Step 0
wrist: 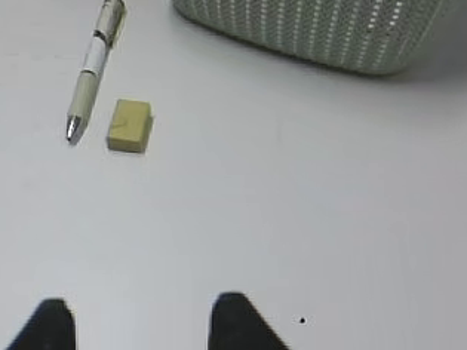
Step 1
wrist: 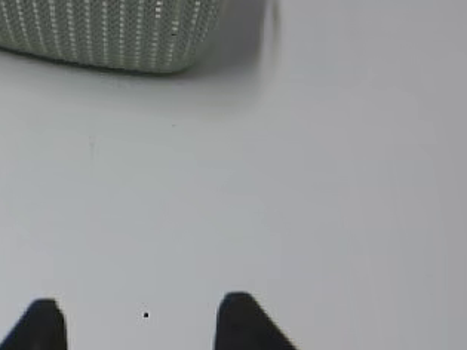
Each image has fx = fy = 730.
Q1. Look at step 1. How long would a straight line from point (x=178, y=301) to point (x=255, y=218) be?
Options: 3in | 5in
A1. 3in

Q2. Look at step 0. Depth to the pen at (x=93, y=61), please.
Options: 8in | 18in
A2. 18in

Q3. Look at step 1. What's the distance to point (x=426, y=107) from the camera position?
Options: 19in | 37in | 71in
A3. 19in

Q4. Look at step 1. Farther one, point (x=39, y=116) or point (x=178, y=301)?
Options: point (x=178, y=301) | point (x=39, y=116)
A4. point (x=39, y=116)

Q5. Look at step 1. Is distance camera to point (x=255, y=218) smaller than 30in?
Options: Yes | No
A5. Yes

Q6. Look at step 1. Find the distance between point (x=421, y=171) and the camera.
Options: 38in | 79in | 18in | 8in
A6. 18in

